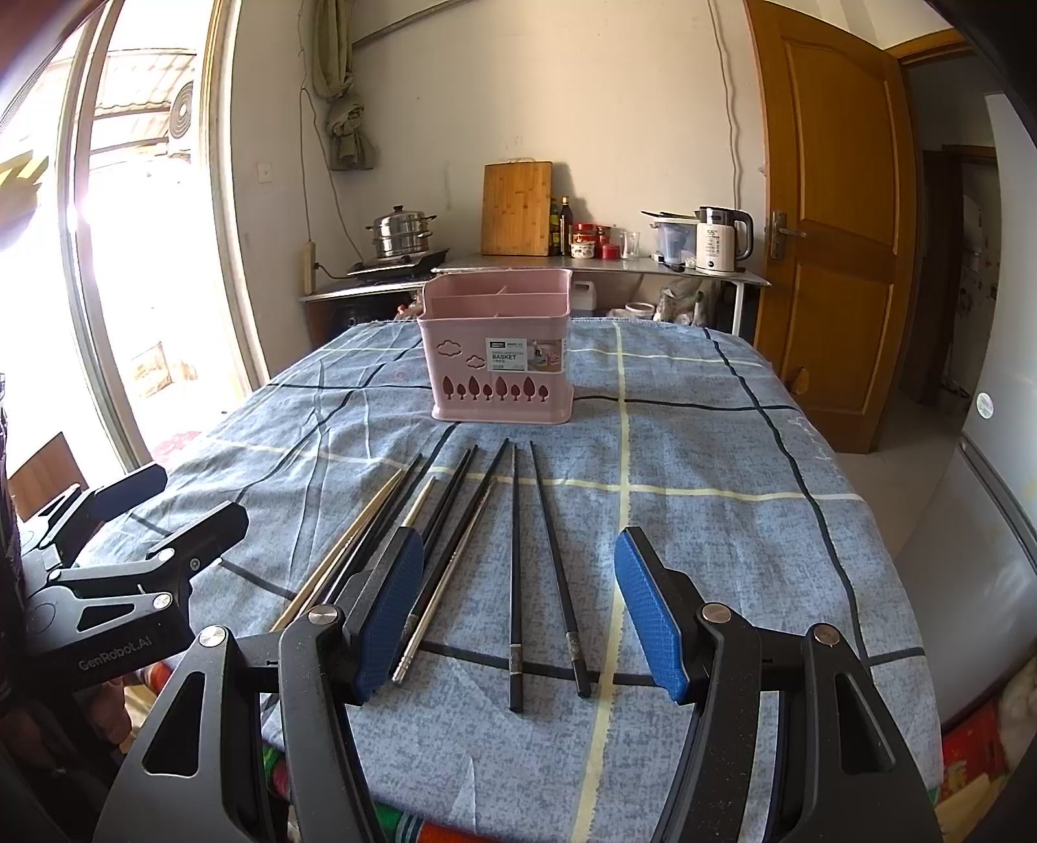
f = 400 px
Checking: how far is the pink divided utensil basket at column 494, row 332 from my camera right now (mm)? 361 mm
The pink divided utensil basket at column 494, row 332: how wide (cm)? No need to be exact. 14 cm
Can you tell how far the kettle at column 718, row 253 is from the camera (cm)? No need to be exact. 110 cm
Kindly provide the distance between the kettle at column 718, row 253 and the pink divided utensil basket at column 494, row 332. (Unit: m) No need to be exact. 1.13 m
